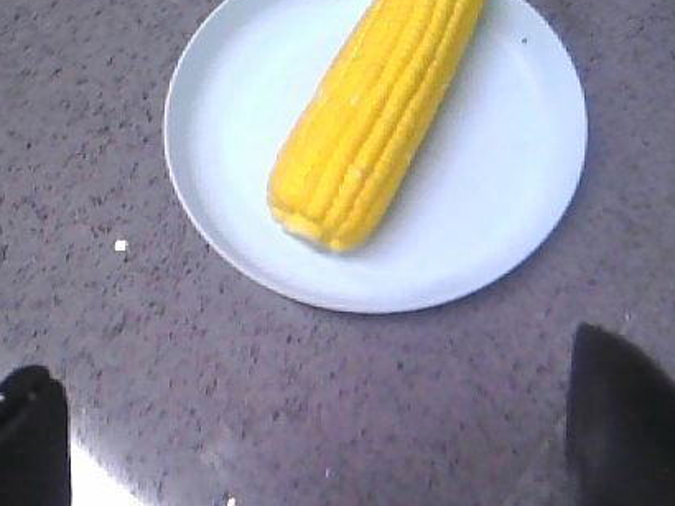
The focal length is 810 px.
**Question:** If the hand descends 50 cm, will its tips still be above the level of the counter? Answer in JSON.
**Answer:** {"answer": false}

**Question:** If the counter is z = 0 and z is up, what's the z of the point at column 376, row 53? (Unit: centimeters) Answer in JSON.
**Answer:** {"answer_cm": 5.2}

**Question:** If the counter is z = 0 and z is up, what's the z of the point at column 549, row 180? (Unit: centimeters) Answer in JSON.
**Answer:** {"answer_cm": 1.5}

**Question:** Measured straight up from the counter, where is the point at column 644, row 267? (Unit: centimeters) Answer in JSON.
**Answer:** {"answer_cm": 0.0}

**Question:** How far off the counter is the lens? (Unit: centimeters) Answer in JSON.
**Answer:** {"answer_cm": 33.4}

